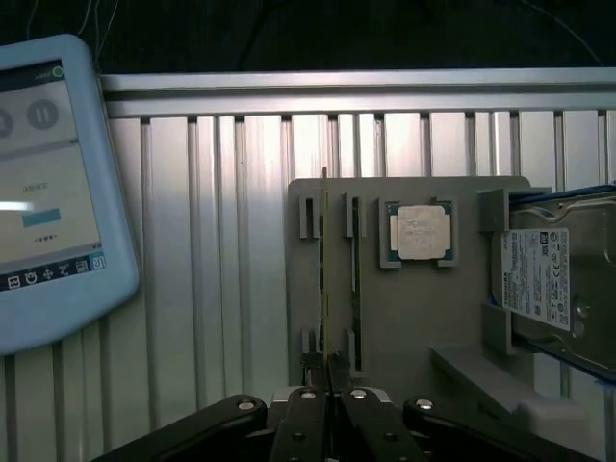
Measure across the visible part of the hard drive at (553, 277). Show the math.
Actual size ≈ 10.6 cm
Endpoints: (553, 193), (553, 356)
Apparent size = 356 − 193 = 163 px
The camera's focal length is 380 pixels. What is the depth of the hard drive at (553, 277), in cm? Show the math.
Distance = focal length × actual size / apparent size = 380 × 10.6 / 163 = 24.7 cm
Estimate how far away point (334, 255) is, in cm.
31.5
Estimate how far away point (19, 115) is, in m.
0.286
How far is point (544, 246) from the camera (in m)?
0.245
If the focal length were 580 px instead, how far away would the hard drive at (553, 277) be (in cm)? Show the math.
Distance = focal length × actual size / apparent size = 580 × 10.6 / 163 = 37.7 cm
